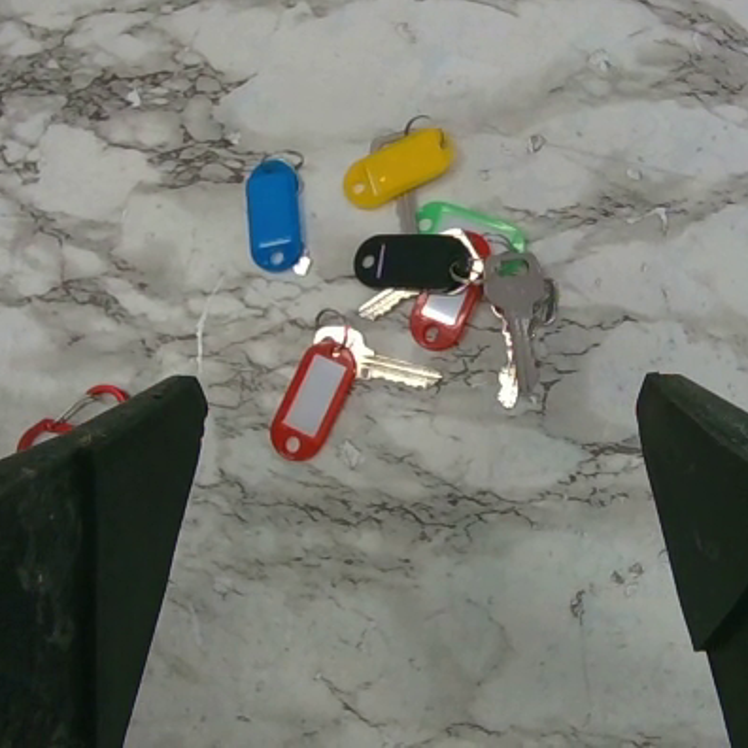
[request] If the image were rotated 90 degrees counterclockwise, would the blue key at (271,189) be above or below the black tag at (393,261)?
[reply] Below.
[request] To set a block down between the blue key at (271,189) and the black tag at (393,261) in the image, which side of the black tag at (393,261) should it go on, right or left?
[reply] Left.
